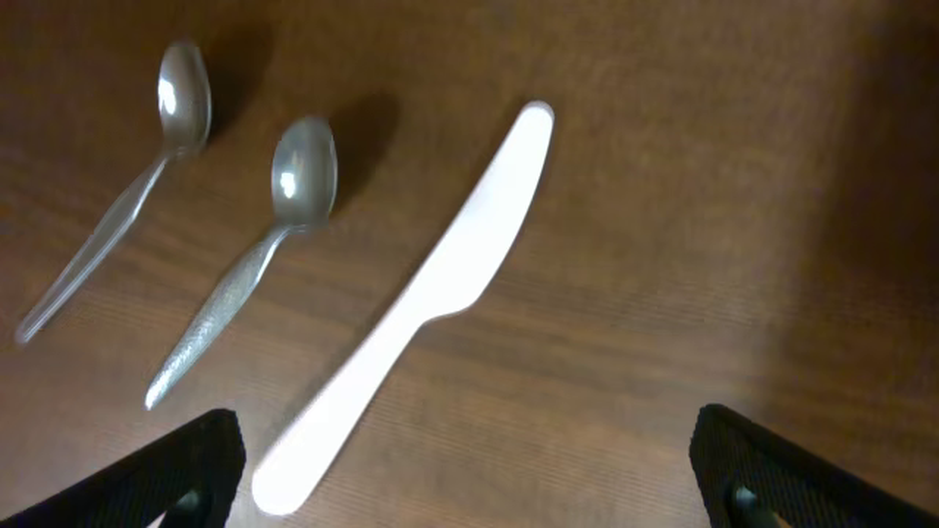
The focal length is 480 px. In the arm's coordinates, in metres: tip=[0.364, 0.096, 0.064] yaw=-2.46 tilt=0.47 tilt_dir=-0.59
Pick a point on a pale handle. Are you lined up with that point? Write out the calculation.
Pale handle: at (298, 459)
Where the gripper would land: (499, 359)
Gap right in the picture ≈ -0.075 m
Gap up in the picture ≈ -0.042 m
Picture right, in the arm's axes = (cos(yaw), sin(yaw)) = (cos(-2.46), sin(-2.46)) = (-0.777, -0.630)
Picture up, in the arm's axes = (-sin(yaw), cos(yaw)) = (0.630, -0.777)
Move = gap right * picture right + gap up * picture up = -0.075 * (-0.777, -0.630) + (-0.042) * (0.630, -0.777) = (0.032, 0.080) m
Target = tip + move = (0.364, 0.096) + (0.032, 0.080) = (0.396, 0.176) m
Length of the move = sqrt(0.032^2 + 0.080^2) = 0.086 m
Lined up (within 0.02 m)? 0.086 >= 0.02, so no
